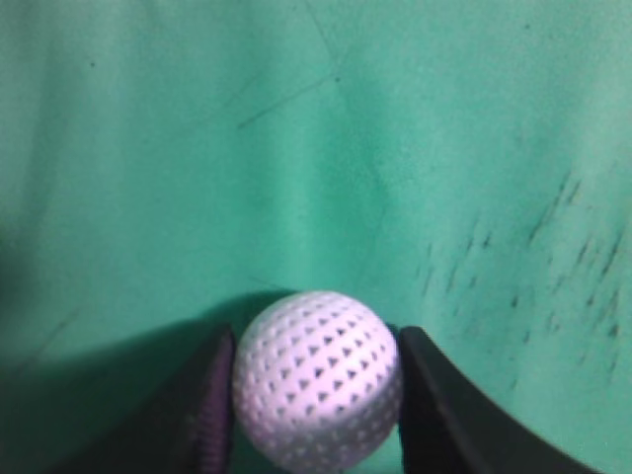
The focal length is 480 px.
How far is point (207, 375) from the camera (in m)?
0.090
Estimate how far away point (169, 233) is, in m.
0.134
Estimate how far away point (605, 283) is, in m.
0.131
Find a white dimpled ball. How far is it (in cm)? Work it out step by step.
Position in the image: (317, 375)
Edges: (233, 382), (401, 382)
Span in the image = 401 − 233 = 168 px
True span ≈ 3.5 cm
Depth = focal length × true span / span in the image = 480 × 3.5 / 168 = 10.0 cm
